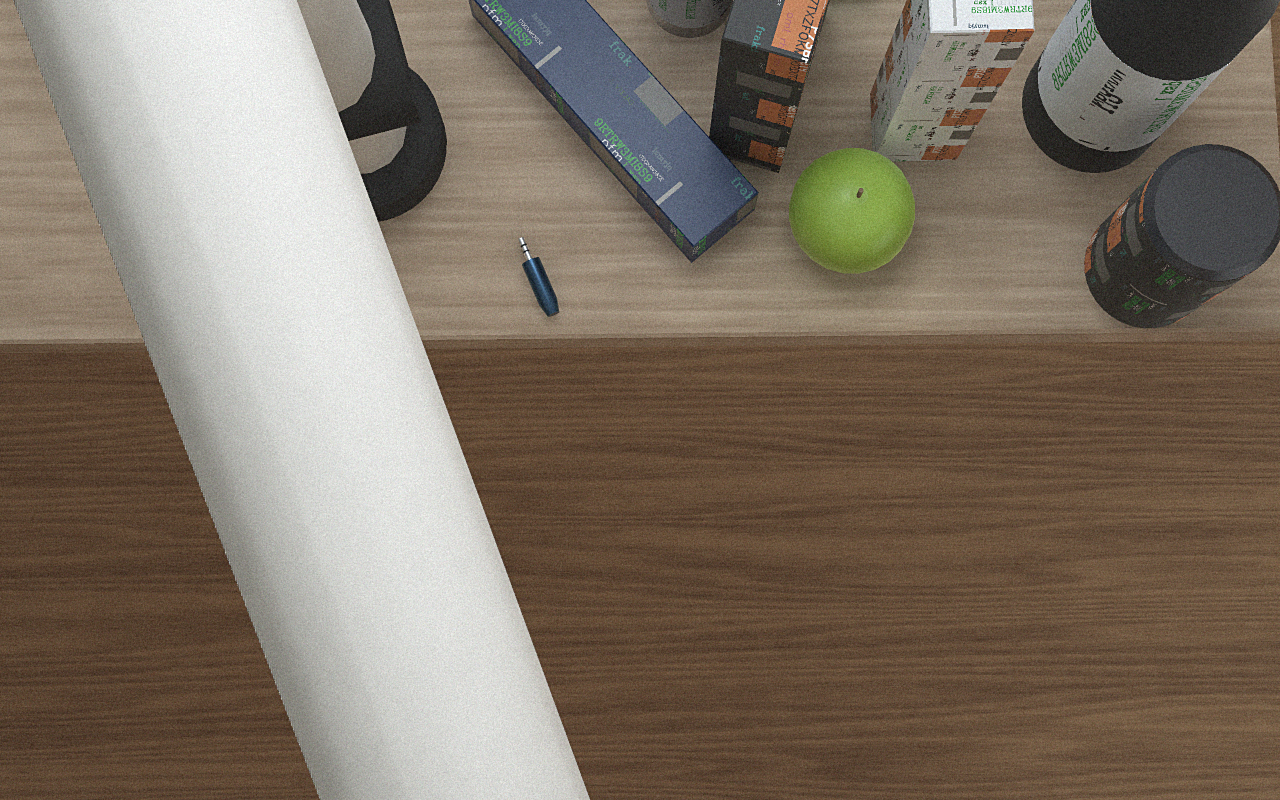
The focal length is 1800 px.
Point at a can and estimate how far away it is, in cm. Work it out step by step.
Location: (1184, 236)
Opposite edges: (1135, 190), (1231, 285)
Span in pixels = sqrt((1231 - 1135)**2 + (285 - 190)**2) = 135 px
Physical span ~ 6.3 cm
Depth = focal length * physical span / span in pixels = 1800 * 6.3 / 135 = 84.0 cm
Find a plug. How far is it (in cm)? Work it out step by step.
Location: (539, 281)
Opposite edges: (520, 237), (553, 314)
Span in pixels = sqrt((553 - 520)**2 + (314 - 237)**2) = 84 px
Physical span ~ 4.6 cm
Depth = focal length * physical span / span in pixels = 1800 * 4.6 / 84 = 98.6 cm
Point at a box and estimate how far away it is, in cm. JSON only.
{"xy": [944, 74], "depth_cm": 82.8}
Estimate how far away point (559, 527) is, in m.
1.832
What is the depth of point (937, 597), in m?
1.821
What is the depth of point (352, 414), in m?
0.330
